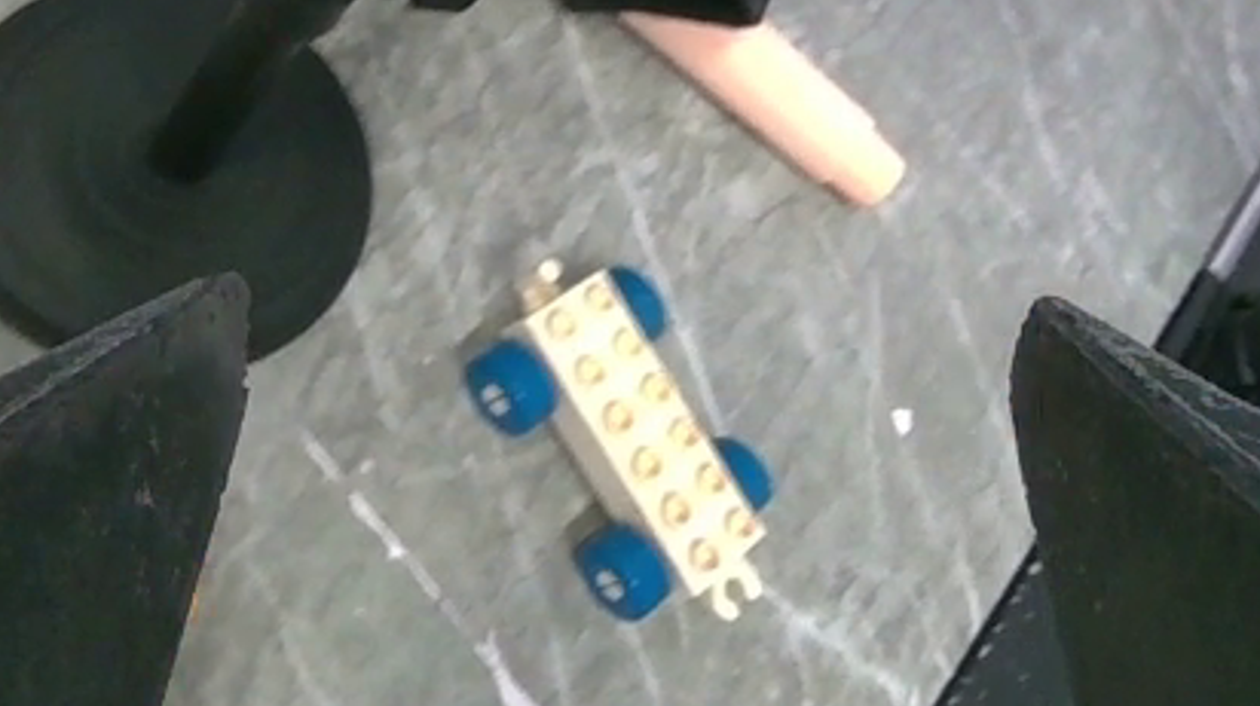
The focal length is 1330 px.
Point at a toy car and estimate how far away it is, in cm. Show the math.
Pixel: (570, 368)
Opposite edges: (527, 285), (732, 618)
Apparent size = √((732 - 527)² + (618 - 285)²) = 391 px
Physical size ≈ 11.7 cm
Depth = focal length · physical size / apparent size = 1330 · 11.7 / 391 = 39.8 cm
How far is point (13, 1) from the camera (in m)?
0.362
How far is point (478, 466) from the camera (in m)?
0.392
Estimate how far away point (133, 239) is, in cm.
34.2
